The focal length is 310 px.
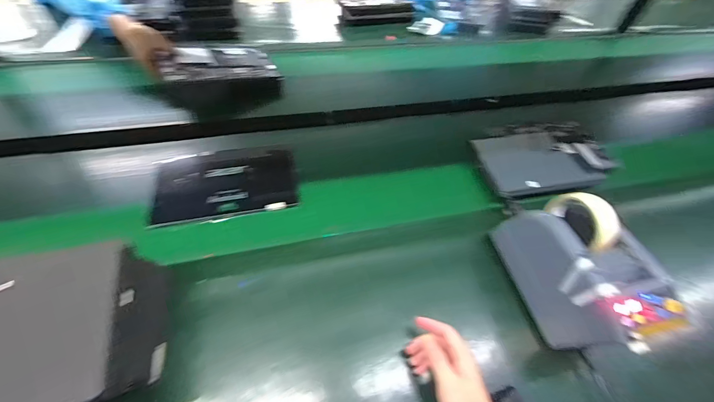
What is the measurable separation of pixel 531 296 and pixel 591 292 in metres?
0.098

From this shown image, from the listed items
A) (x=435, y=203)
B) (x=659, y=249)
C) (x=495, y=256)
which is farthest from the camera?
(x=659, y=249)

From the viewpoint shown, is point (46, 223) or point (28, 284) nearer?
point (28, 284)

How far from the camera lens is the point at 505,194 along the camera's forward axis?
0.585m

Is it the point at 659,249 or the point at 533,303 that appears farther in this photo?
the point at 659,249

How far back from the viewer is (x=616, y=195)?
3.377 ft

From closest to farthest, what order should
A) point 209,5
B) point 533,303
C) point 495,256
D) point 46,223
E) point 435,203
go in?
point 533,303
point 495,256
point 435,203
point 46,223
point 209,5

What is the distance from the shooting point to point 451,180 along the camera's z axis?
608 mm

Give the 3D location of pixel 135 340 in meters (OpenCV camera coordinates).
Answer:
(-0.267, 0.168, 0.376)

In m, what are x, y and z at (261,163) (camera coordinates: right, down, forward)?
(-0.191, -0.075, 0.625)

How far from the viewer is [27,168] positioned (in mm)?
671

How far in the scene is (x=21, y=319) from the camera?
1.187ft

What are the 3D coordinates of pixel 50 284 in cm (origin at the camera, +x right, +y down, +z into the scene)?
(-38.3, 10.4, 38.8)

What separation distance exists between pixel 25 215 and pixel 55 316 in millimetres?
458

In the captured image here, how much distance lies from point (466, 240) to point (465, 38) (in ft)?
2.805

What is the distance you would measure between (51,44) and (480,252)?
119.2 centimetres

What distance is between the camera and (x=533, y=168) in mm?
706

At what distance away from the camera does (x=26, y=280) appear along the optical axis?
36.5 cm

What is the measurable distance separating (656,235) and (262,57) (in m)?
1.339

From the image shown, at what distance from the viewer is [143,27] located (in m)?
0.699

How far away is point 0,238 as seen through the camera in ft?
2.067

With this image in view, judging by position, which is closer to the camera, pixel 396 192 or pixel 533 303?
pixel 533 303

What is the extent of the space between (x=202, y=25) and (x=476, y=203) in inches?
35.12
